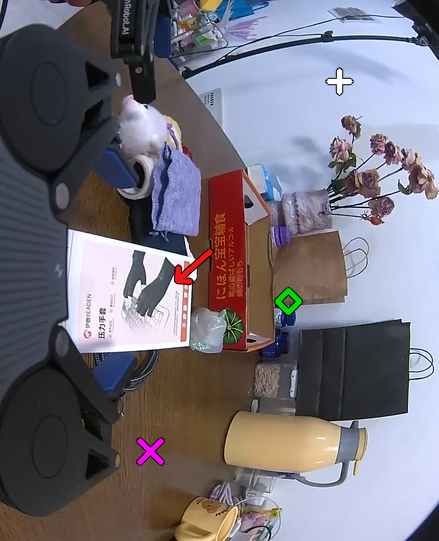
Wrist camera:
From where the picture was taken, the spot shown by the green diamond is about 69 centimeters away.
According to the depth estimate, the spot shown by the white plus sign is 79 centimeters from the camera.
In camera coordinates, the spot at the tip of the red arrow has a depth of 25 centimeters.
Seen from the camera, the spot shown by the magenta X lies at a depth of 26 centimeters.
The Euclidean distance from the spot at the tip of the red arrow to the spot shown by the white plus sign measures 128 centimeters.
